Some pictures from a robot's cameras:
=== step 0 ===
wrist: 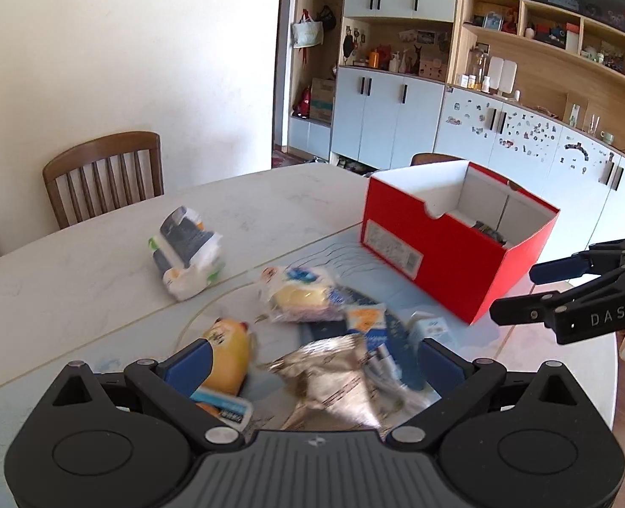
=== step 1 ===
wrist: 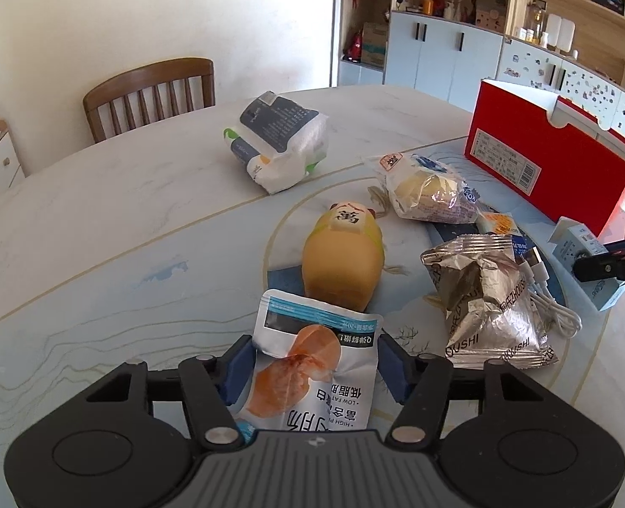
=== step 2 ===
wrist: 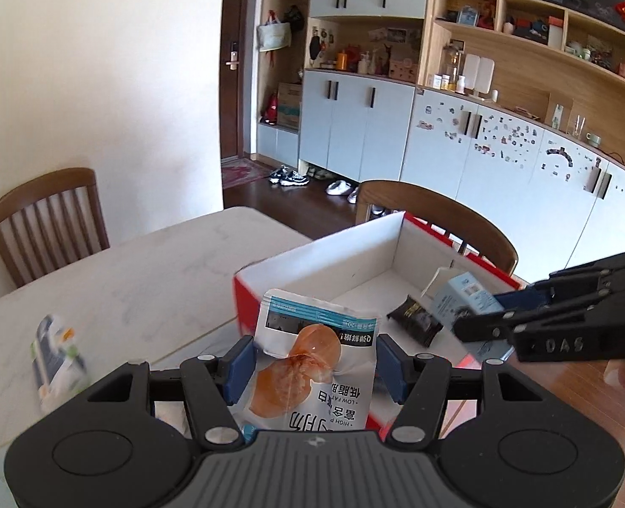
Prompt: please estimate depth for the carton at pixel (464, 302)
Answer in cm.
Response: 20.1 centimetres

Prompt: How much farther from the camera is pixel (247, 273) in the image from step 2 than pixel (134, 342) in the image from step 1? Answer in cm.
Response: 15.4 centimetres

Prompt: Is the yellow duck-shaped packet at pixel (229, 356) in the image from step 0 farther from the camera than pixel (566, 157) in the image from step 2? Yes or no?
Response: No

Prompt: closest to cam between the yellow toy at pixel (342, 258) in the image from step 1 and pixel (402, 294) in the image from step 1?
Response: The yellow toy at pixel (342, 258) in the image from step 1

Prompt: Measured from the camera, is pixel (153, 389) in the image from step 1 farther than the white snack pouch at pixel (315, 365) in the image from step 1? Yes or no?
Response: No

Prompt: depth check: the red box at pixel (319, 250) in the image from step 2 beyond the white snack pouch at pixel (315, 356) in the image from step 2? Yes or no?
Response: Yes

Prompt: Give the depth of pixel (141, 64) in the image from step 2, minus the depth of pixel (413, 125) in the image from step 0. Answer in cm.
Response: -123.5 centimetres

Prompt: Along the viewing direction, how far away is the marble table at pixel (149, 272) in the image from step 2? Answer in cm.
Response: 47.1 centimetres

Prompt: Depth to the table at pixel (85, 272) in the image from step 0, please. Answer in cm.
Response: 36.6 centimetres

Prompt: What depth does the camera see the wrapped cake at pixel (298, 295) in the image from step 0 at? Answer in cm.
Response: 31.3 centimetres

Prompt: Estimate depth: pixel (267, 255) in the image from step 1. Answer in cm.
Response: 22.8 centimetres

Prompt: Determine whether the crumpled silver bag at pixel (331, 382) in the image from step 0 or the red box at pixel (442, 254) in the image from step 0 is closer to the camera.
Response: The crumpled silver bag

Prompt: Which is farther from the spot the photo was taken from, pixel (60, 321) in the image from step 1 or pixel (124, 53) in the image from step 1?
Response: Pixel (124, 53) in the image from step 1

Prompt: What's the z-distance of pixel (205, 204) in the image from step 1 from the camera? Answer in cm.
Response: 27.4 centimetres

